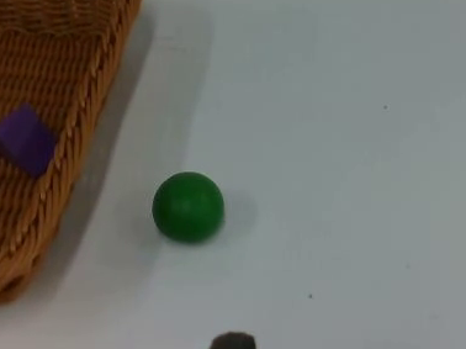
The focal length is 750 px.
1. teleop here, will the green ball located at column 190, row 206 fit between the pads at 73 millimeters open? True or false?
True.
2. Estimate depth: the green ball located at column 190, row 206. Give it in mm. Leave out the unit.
444
